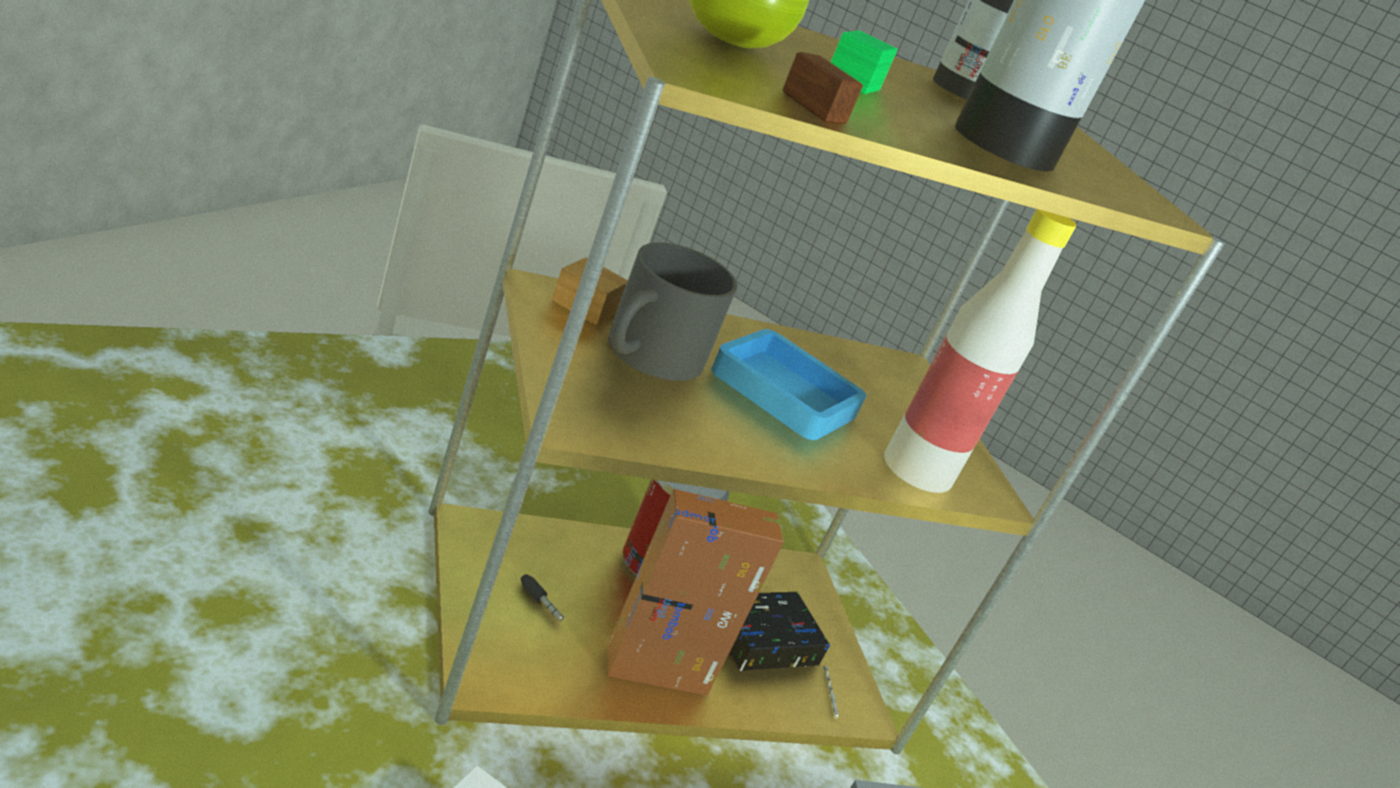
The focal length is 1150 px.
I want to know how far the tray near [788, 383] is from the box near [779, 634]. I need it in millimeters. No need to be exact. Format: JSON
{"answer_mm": 252}
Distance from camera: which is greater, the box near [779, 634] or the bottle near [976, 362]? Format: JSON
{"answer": "box"}
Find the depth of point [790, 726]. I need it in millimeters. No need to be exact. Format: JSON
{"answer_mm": 1017}
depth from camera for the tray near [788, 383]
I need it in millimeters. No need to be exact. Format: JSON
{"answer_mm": 972}
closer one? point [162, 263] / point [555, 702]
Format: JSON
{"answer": "point [555, 702]"}
